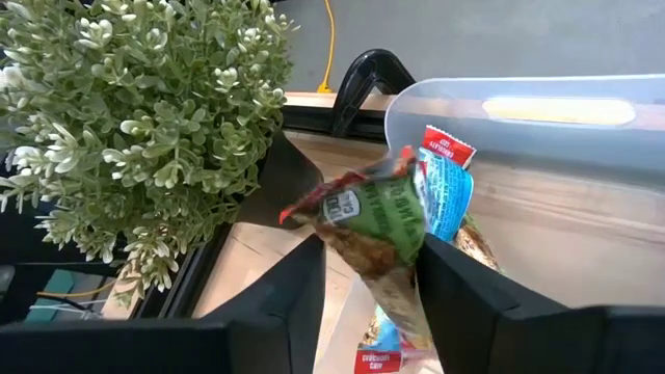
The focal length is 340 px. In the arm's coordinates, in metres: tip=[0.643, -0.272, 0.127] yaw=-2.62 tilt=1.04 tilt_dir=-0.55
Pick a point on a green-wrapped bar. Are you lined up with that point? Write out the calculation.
Green-wrapped bar: at (379, 222)
Going straight down, the gripper lands at: (368, 245)
Gap right in the picture ≈ 0.015 m
Gap up in the picture ≈ -0.002 m
Picture right, in the arm's axes = (cos(yaw), sin(yaw)) = (cos(-2.62), sin(-2.62)) = (-0.867, -0.498)
Picture up, in the arm's axes = (-sin(yaw), cos(yaw)) = (0.498, -0.867)
Move = gap right × picture right + gap up × picture up = 0.015 × (-0.867, -0.498) + (-0.002) × (0.498, -0.867) = (-0.014, -0.006) m
Goal = tip + move = (0.643, -0.272) + (-0.014, -0.006) = (0.629, -0.278) m
Distance to move = √((-0.014)² + (-0.006)²) = 0.015 m
Lined up (within 0.02 m)? 0.015 < 0.02, so yes
